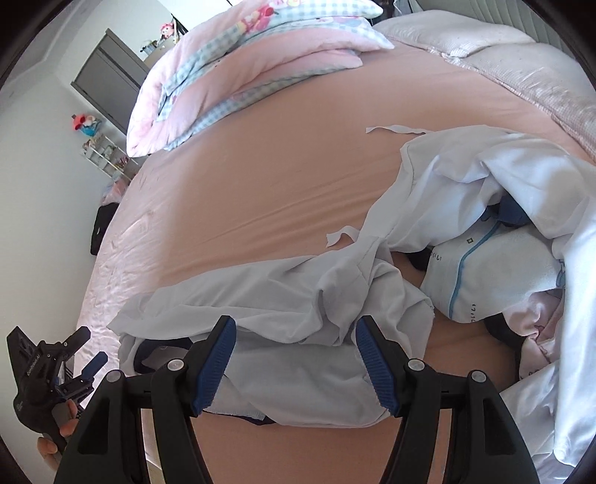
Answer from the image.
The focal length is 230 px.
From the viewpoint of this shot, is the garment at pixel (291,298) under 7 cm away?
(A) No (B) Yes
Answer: (A) No
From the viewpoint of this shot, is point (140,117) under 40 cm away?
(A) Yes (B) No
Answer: (B) No
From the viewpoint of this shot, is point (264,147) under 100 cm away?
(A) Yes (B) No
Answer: (A) Yes
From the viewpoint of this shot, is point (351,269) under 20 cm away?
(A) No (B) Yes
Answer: (B) Yes
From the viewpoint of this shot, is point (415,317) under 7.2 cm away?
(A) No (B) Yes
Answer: (A) No
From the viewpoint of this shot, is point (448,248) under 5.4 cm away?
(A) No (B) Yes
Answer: (A) No
